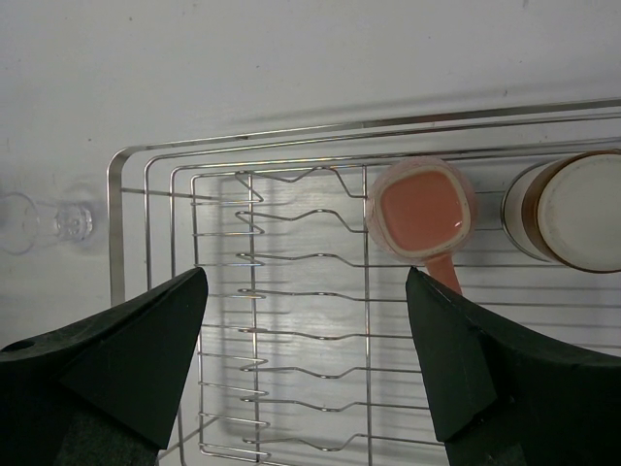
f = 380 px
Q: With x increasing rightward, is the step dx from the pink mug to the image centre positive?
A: no
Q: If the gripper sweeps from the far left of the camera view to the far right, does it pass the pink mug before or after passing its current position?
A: after
